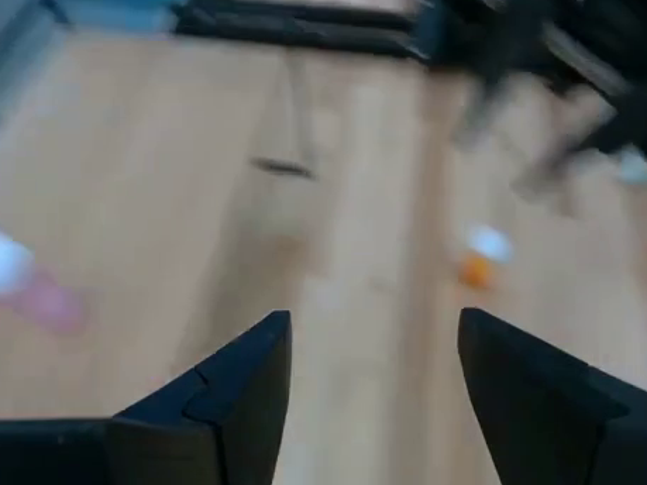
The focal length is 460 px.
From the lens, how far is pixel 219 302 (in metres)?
0.419

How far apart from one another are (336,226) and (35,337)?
278 mm

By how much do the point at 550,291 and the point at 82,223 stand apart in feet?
1.271

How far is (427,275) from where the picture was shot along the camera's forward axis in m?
0.428

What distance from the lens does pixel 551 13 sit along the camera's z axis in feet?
0.716

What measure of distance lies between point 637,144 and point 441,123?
313mm

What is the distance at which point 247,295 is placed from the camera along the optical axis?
0.422m

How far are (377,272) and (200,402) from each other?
14.70 inches

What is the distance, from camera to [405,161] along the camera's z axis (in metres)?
0.500

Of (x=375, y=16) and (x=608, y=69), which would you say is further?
(x=375, y=16)

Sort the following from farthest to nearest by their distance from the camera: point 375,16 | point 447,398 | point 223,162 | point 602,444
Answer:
1. point 375,16
2. point 447,398
3. point 223,162
4. point 602,444

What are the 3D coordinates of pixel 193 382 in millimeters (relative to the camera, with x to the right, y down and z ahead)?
(-20, 21, 69)

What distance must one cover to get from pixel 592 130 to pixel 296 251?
280 millimetres

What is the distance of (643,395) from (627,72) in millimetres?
230

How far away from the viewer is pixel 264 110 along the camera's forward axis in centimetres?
33.5

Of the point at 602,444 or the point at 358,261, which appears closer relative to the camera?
the point at 602,444

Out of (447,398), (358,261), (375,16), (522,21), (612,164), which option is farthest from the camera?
(375,16)

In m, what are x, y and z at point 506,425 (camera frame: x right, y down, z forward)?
(0.033, 0.033, 0.081)

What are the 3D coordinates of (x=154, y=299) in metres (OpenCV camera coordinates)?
(-0.096, 0.033, 0.261)

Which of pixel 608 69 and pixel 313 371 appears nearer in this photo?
pixel 608 69

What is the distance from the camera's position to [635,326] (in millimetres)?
396

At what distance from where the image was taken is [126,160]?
1.027 feet

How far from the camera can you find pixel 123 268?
0.271 m
